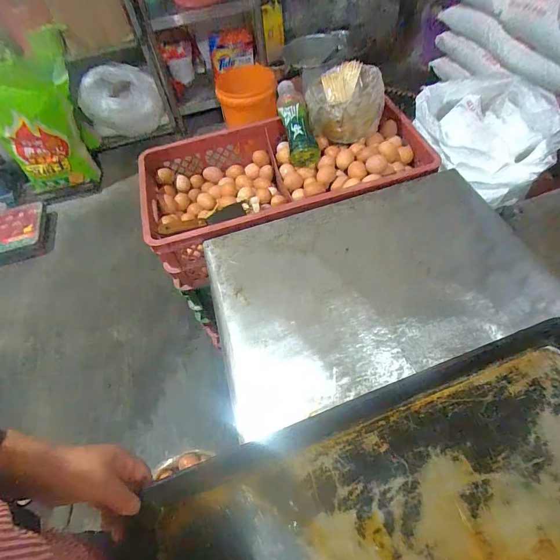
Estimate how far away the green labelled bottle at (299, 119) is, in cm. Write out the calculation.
Edges: (285, 80), (308, 167)
Physical span: about 22.7 cm
Apparent span = sqrt((308 - 285)^2 + (167 - 80)^2) = 90 px
Focal length: about 340 px
Depth = focal length * physical span / apparent span = 340 * 22.7 / 90 = 85.8 cm
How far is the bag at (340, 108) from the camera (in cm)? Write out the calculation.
Edges: (344, 61), (344, 144)
Physical span: about 20.7 cm
Apparent span = 144 - 61 = 83 px
Depth = focal length * physical span / apparent span = 340 * 20.7 / 83 = 84.8 cm
